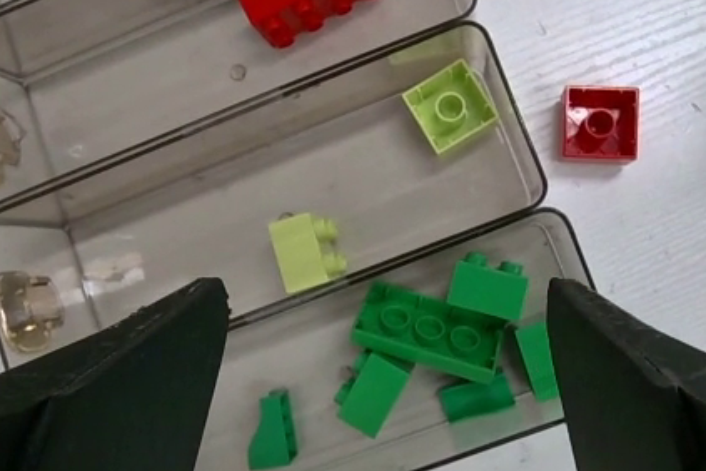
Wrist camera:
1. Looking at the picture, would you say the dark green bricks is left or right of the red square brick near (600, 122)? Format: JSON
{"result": "left"}
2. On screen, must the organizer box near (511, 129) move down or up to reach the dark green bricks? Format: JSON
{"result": "down"}
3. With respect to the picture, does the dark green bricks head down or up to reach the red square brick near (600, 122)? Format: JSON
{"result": "up"}
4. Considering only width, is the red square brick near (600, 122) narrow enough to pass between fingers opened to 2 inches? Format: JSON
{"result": true}
